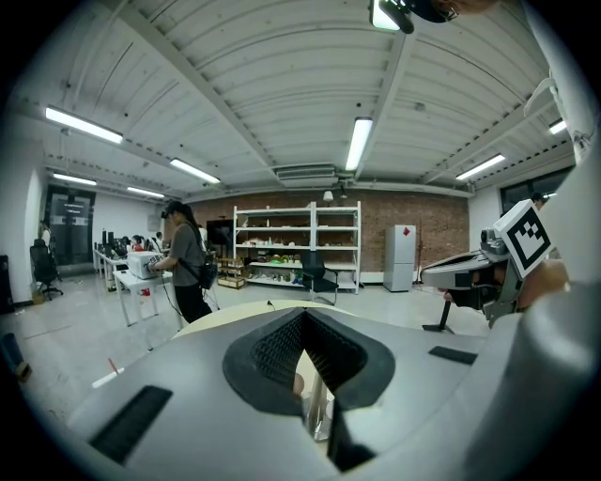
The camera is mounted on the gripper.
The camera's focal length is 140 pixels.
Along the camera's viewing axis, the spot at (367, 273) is 3.4 m out.
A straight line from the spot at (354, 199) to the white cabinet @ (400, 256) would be 1.8 m long.
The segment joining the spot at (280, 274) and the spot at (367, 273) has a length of 2.2 m.
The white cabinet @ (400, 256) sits 2.7 m from the camera.
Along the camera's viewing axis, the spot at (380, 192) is 3.3 m out.
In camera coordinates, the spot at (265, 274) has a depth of 3.4 m.
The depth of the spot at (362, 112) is 1.4 m.
